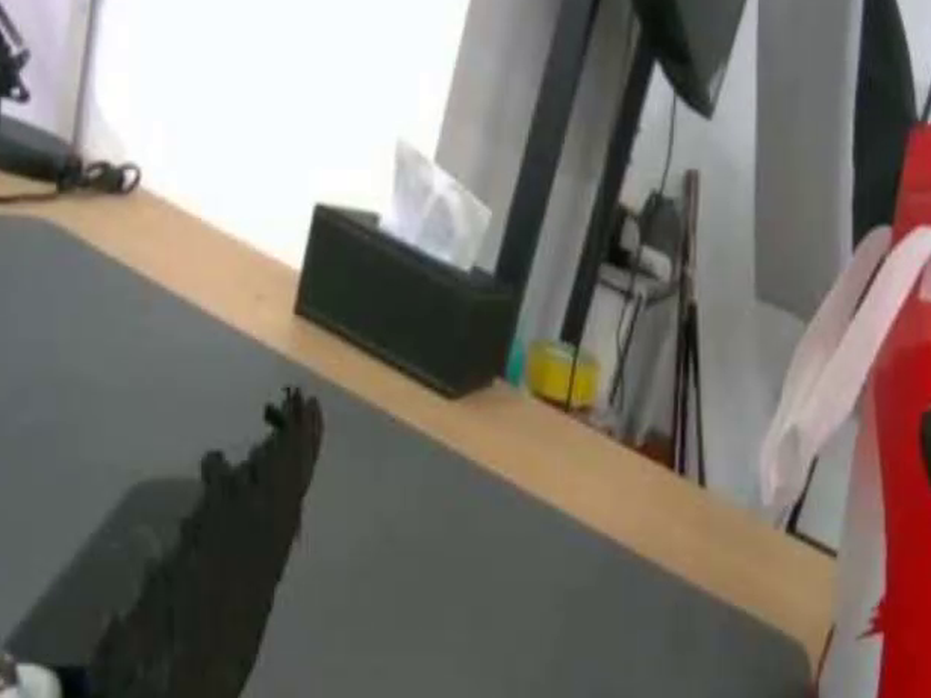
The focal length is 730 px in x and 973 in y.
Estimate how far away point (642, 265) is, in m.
2.22
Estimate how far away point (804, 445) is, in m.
0.34
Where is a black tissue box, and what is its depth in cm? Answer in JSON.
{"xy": [436, 320], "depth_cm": 75.6}
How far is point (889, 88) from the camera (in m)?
1.70
